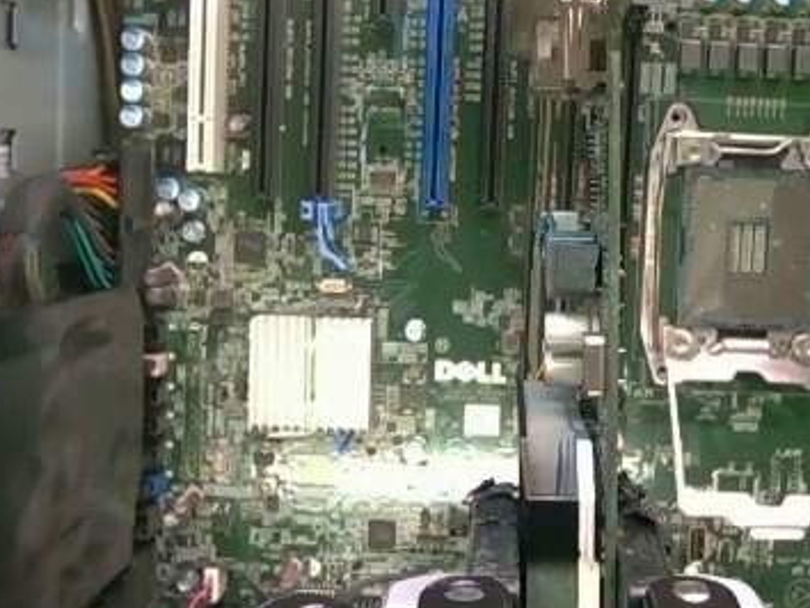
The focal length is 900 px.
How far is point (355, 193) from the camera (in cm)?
32.9
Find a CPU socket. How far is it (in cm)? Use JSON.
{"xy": [749, 291], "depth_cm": 33.2}
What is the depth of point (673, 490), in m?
0.337
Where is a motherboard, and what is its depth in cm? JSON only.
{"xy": [371, 181], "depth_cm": 32.7}
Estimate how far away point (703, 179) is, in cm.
32.9
